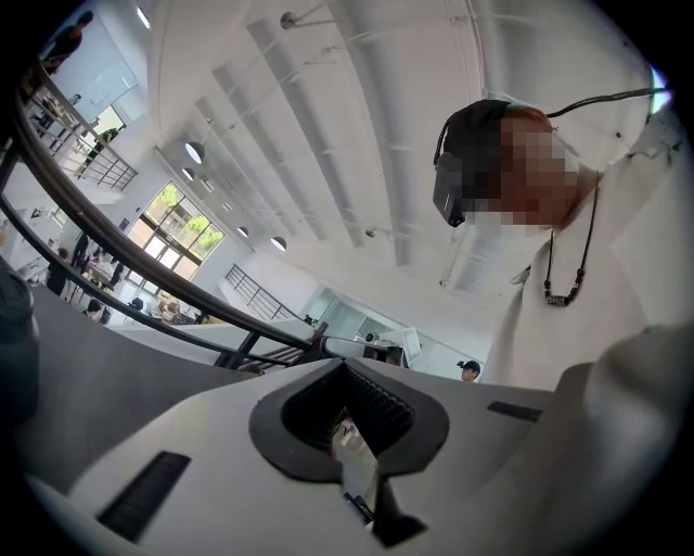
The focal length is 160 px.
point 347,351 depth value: 10.1 in
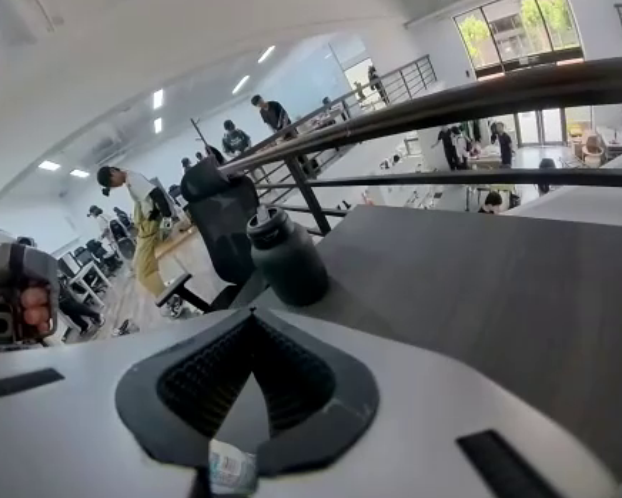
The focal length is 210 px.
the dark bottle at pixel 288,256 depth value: 16.6 in
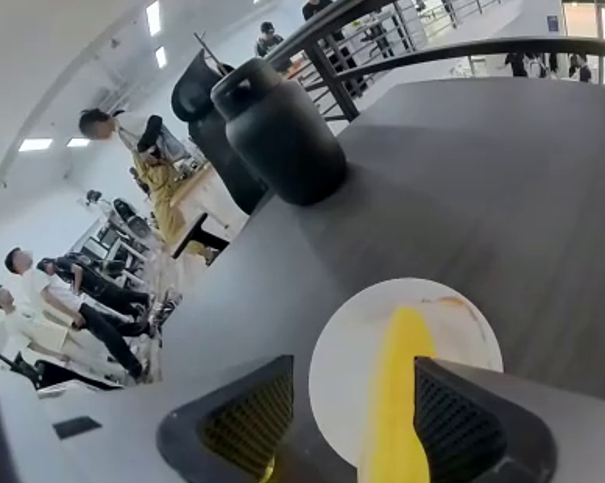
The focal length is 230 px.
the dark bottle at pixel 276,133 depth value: 11.6 in
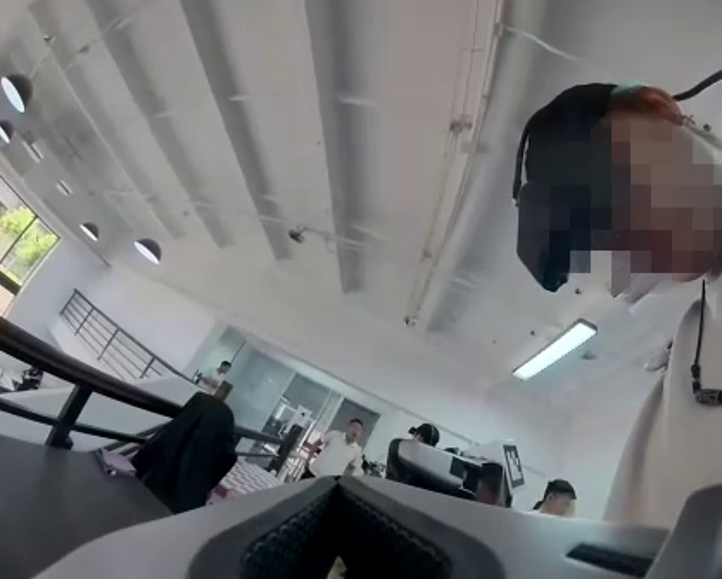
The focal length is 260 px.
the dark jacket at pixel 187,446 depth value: 29.3 in
